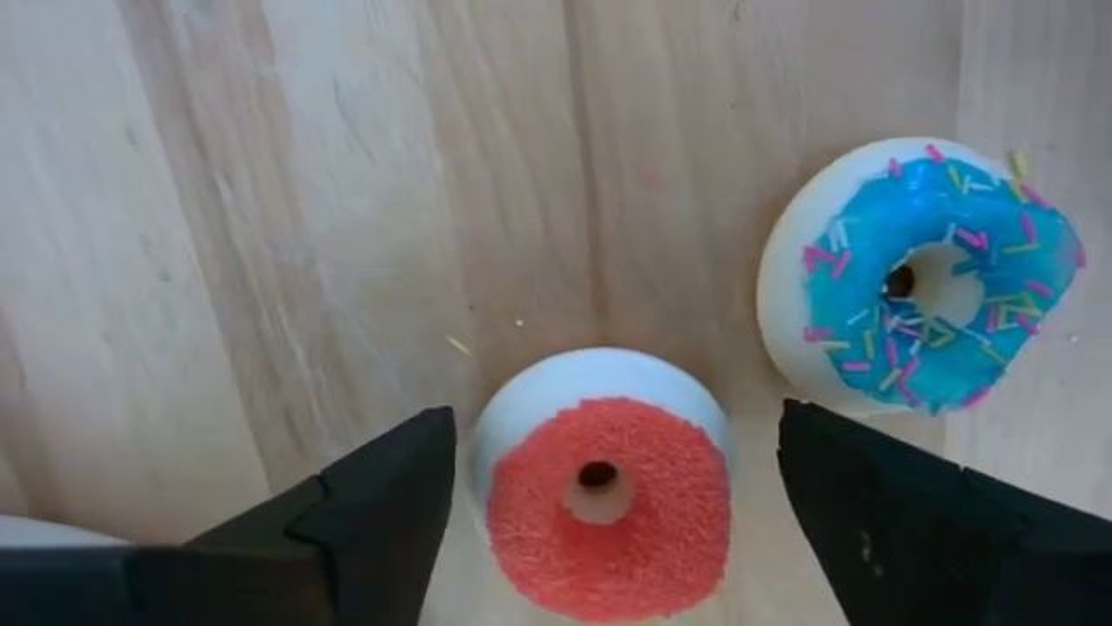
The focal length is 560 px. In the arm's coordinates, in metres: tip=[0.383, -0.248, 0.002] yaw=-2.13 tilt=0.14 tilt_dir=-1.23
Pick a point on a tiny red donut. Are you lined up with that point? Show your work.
Tiny red donut: pixel (628, 571)
Where the gripper would land: (612, 416)
Error right in the image: about -0.001 m
Error up in the image: about -0.016 m
Image right, in the arm's axes = (cos(yaw), sin(yaw)) = (cos(-2.13), sin(-2.13)) = (-0.531, -0.848)
Image up, in the arm's axes = (-sin(yaw), cos(yaw)) = (0.848, -0.531)
Move = error right * image right + error up * image up = -0.001 * (-0.531, -0.848) + (-0.016) * (0.848, -0.531) = (-0.013, 0.009) m
Target = tip + move = (0.383, -0.248) + (-0.013, 0.009) = (0.370, -0.239) m
Length of the move = sqrt((-0.013)^2 + 0.009^2) = 0.016 m
Lined up (within 0.02 m)? 0.016 < 0.02, so yes
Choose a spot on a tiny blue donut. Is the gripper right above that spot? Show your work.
Tiny blue donut: pixel (940, 261)
Where the gripper would land: (612, 416)
Error right in the image: about 0.051 m
Error up in the image: about 0.032 m
Image right, in the arm's axes = (cos(yaw), sin(yaw)) = (cos(-2.13), sin(-2.13)) = (-0.531, -0.848)
Image up, in the arm's axes = (-sin(yaw), cos(yaw)) = (0.848, -0.531)
Move = error right * image right + error up * image up = 0.051 * (-0.531, -0.848) + 0.032 * (0.848, -0.531) = (0.000, -0.060) m
Target = tip + move = (0.383, -0.248) + (0.000, -0.060) = (0.383, -0.308) m
Length of the move = sqrt(0.000^2 + (-0.060)^2) = 0.060 m
Lined up (within 0.02 m)? 0.060 >= 0.02, so no
